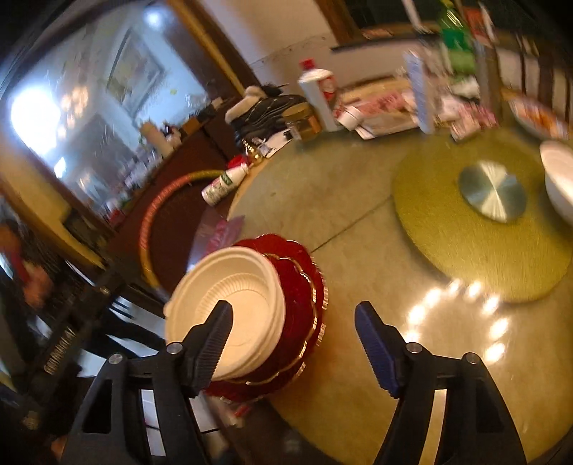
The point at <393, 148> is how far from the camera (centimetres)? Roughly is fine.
36
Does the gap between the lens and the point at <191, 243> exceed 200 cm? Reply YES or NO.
NO
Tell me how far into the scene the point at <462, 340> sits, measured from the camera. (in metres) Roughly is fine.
0.17
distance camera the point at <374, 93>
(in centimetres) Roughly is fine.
56
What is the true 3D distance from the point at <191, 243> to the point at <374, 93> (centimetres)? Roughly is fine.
114
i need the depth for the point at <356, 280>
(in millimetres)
275
